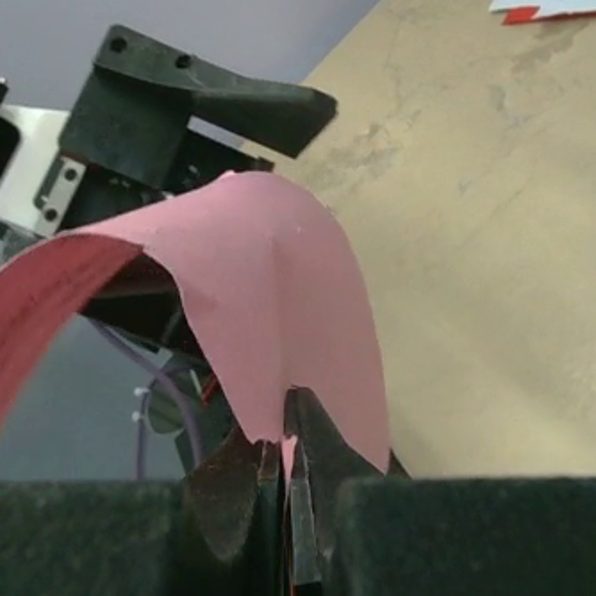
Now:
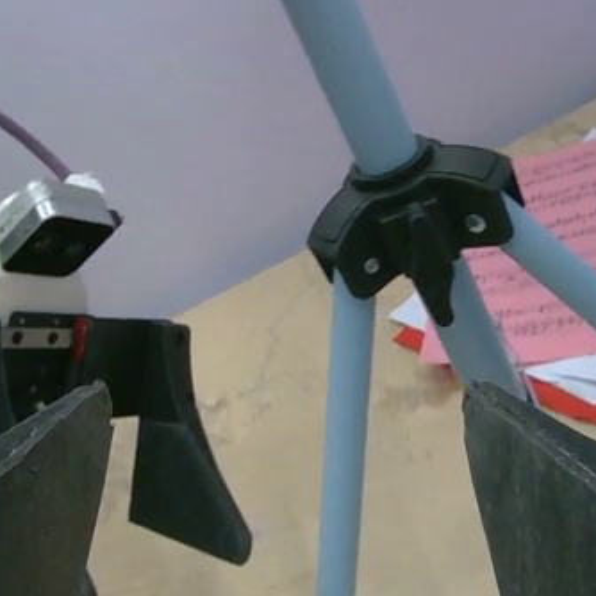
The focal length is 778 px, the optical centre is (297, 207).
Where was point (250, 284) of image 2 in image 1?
[345, 44]
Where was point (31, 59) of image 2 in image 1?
out of view
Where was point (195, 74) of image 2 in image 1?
out of view
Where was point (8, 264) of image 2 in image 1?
moved
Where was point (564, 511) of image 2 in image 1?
on the gripper
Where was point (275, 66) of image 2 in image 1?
out of view
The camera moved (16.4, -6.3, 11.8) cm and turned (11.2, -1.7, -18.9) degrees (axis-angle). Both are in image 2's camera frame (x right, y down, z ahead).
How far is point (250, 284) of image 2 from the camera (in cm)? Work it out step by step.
Match in image 1: (345, 44)
Lens distortion: small
With the camera's turn undone = (345, 44) rotated by (-11.2, 1.7, 18.9) degrees = (392, 223)
Disparity in x = 392 - 250 = 142 px
Pixels from centre = 392 - 297 = 95 px
Depth = (focal length * move right - pixels from centre * move ahead) / disparity = (778 * 16.4 - 95 * 11.8) / 142 = (12759.2 - 1121) / 142 = 11638.2 / 142 = 82.0 cm
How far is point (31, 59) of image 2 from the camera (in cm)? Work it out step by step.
Match in image 1: out of view, so can't triangulate
Depth ~ 72.6 cm
